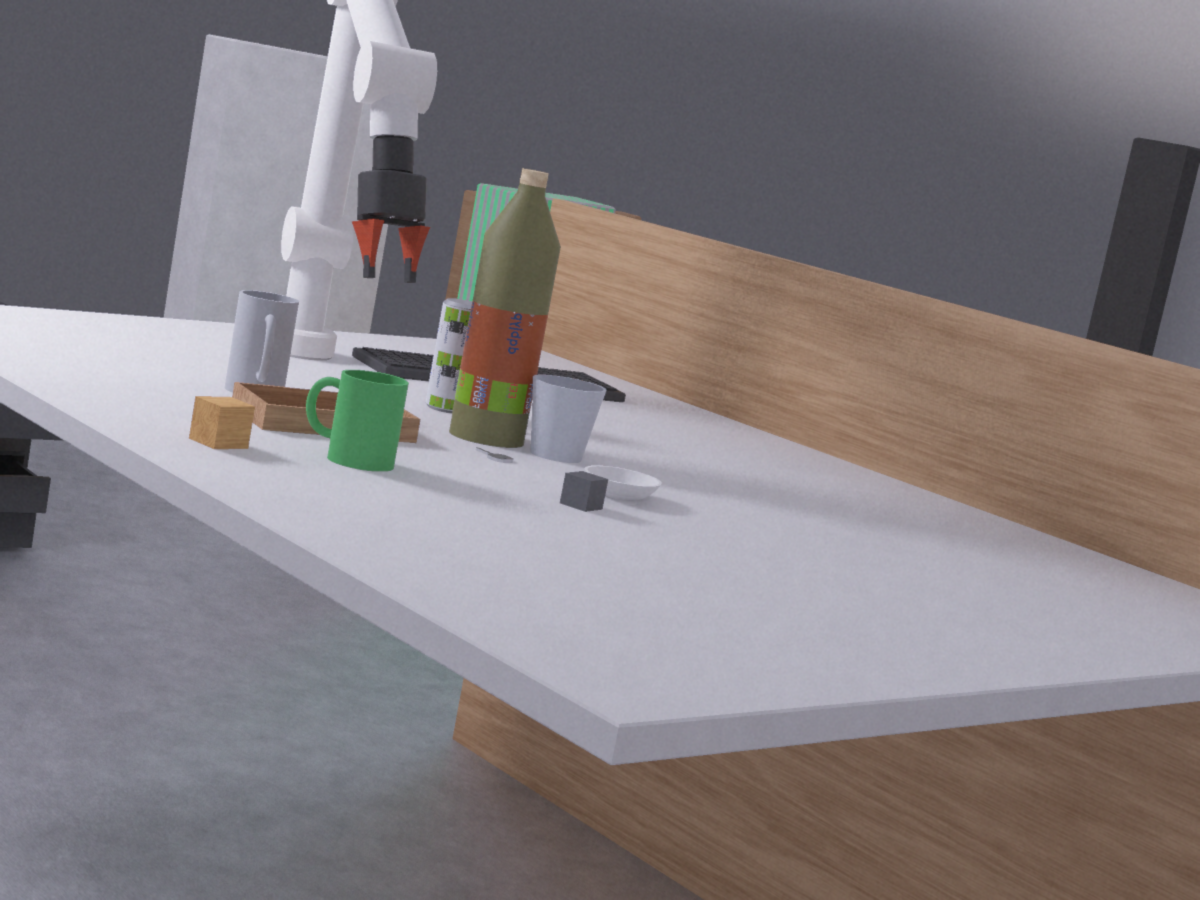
> Please tell me the depth of the cube at pixel (583, 491) as seen from the camera.
1.96 metres
> What is the true 3D distance from the mug at pixel (362, 418) to the surface at (930, 300)?
0.86 metres
> Say the depth of the mug at pixel (362, 418).
1.94 metres
> Which has more distance from the camera: the surface at (7, 419) or the surface at (315, 420)?
the surface at (7, 419)
> Is it the surface at (438, 372) or the block at pixel (221, 422) that's closer to the camera?
the block at pixel (221, 422)
> what is distance of the surface at (1111, 511) to the camera
2.26 metres
> How far away does the surface at (930, 300) sit from the point where this was shot?
2.47 metres
> What's the difference between how far the surface at (362, 156) is and how far the surface at (389, 881) is from the camera?
2.17 metres
